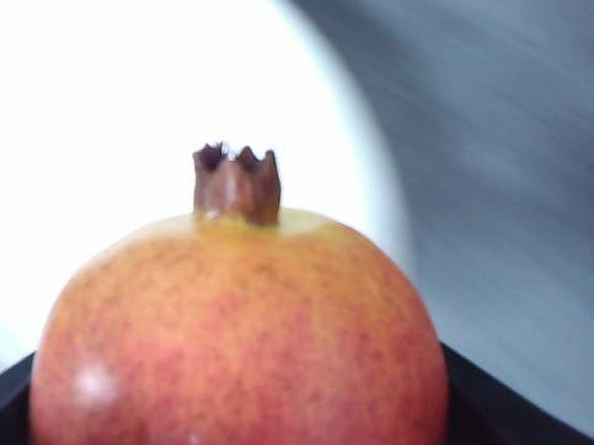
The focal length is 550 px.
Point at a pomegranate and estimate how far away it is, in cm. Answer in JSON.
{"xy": [241, 362], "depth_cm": 6.8}
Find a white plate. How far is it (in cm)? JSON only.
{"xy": [67, 60], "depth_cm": 20.9}
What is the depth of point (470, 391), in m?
0.082
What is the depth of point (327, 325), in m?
0.072
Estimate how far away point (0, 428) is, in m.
0.078
